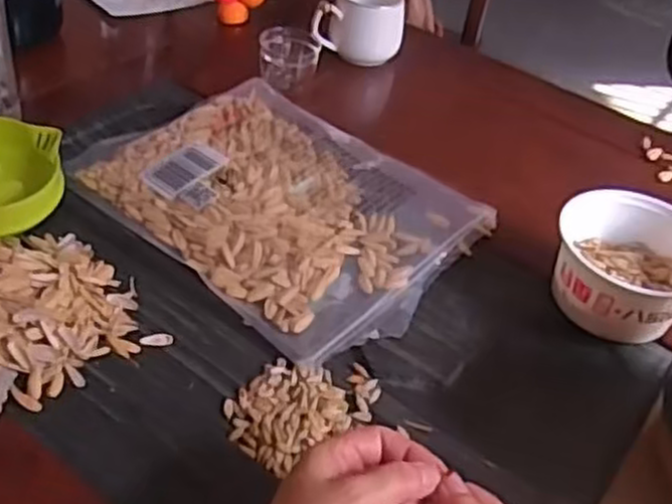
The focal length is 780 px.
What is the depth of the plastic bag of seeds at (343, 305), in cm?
67.3
